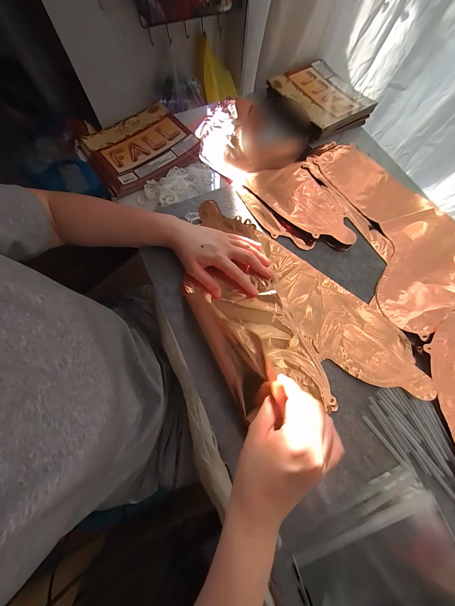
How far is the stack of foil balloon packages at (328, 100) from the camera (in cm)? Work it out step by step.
Opposite edges: (267, 81), (376, 103)
Real size: about 26.4 cm
Size in the image = sqrt((376 - 267)^2 + (103 - 81)^2) = 111 px
Focal length: about 210 px
Depth = focal length * real size / size in the image = 210 * 26.4 / 111 = 49.9 cm
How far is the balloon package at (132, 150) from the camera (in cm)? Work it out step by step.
Opposite edges: (96, 173), (188, 128)
Real size: about 21.8 cm
Size in the image = sqrt((188 - 96)^2 + (173 - 128)^2) = 102 px
Depth = focal length * real size / size in the image = 210 * 21.8 / 102 = 44.9 cm
